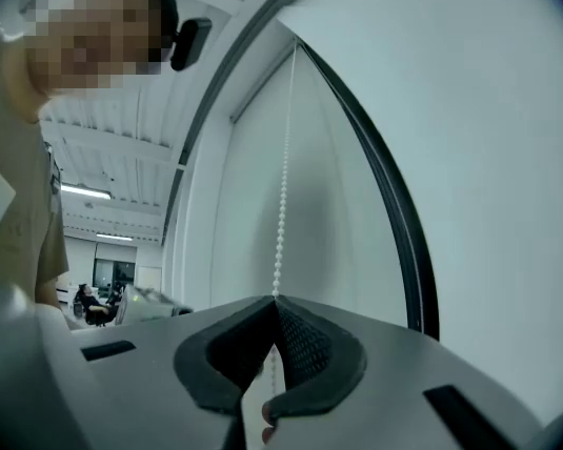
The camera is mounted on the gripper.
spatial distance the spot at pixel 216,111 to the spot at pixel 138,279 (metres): 6.56
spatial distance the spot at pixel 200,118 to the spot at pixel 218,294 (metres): 1.58
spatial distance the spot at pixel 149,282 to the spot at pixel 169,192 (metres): 4.73
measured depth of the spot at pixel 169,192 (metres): 2.22
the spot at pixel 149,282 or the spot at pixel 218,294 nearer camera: spot at pixel 218,294
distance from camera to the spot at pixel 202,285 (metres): 0.65
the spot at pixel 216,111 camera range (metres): 1.00
